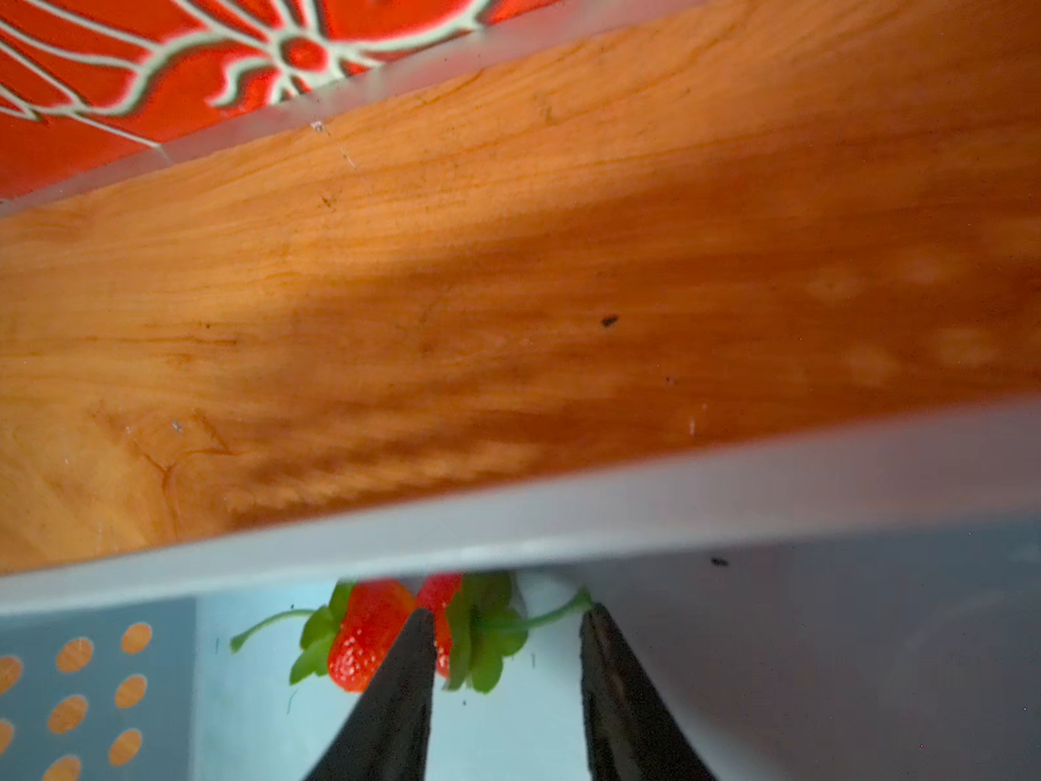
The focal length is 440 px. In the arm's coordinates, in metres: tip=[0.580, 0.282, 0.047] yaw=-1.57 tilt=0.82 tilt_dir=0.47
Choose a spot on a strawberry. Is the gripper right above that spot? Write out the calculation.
Strawberry: at (451, 581)
Going straight down, the gripper lands at: (549, 613)
Error right in the image ≈ -0.024 m
Error up in the image ≈ 0.007 m
Image right, in the arm's axes = (cos(yaw), sin(yaw)) = (cos(-1.57), sin(-1.57)) = (0.001, -1.000)
Image up, in the arm's axes = (-sin(yaw), cos(yaw)) = (1.000, 0.001)
Move = error right × image right + error up × image up = -0.024 × (0.001, -1.000) + 0.007 × (1.000, 0.001) = (0.007, 0.024) m
New position = tip + move = (0.580, 0.282) + (0.007, 0.024) = (0.587, 0.306) m
Length of the move = √(0.007² + 0.024²) = 0.025 m
Lined up (within 0.02 m)? 0.025 ≥ 0.02, so no
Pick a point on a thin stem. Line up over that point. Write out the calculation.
Thin stem: at (291, 614)
Going straight down, the gripper lands at: (549, 613)
Error right in the image ≈ -0.095 m
Error up in the image ≈ -0.009 m
Image right, in the arm's axes = (cos(yaw), sin(yaw)) = (cos(-1.57), sin(-1.57)) = (0.001, -1.000)
Image up, in the arm's axes = (-sin(yaw), cos(yaw)) = (1.000, 0.001)
Move = error right × image right + error up × image up = -0.095 × (0.001, -1.000) + (-0.009) × (1.000, 0.001) = (-0.009, 0.095) m
New position = tip + move = (0.580, 0.282) + (-0.009, 0.095) = (0.571, 0.377) m
Length of the move = √((-0.009)² + 0.095²) = 0.095 m
Lined up before moving (within 0.02 m)? 0.095 ≥ 0.02, so no
